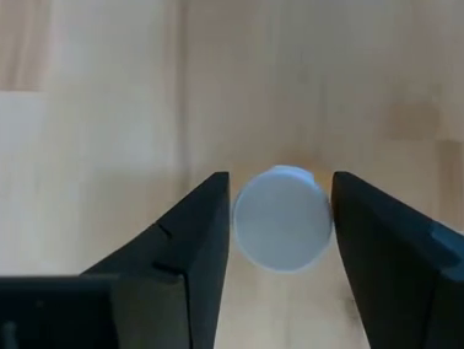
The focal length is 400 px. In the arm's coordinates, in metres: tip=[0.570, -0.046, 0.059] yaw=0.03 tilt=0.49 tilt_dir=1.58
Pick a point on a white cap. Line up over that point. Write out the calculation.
White cap: at (282, 219)
Where the gripper would land: (291, 195)
Offset right in the picture ≈ -0.003 m
Offset up in the picture ≈ -0.006 m
Picture right, in the arm's axes = (cos(yaw), sin(yaw)) = (cos(0.03), sin(0.03)) = (1.000, 0.030)
Picture up, in the arm's axes = (-sin(yaw), cos(yaw)) = (-0.030, 1.000)
Move = offset right × picture right + offset up × picture up = -0.003 × (1.000, 0.030) + (-0.006) × (-0.030, 1.000) = (-0.003, -0.006) m
Goal = tip + move = (0.570, -0.046) + (-0.003, -0.006) = (0.567, -0.052) m
Length of the move = √((-0.003)² + (-0.006)²) = 0.007 m
Already lined up (within 0.02 m)? 0.007 < 0.02, so yes
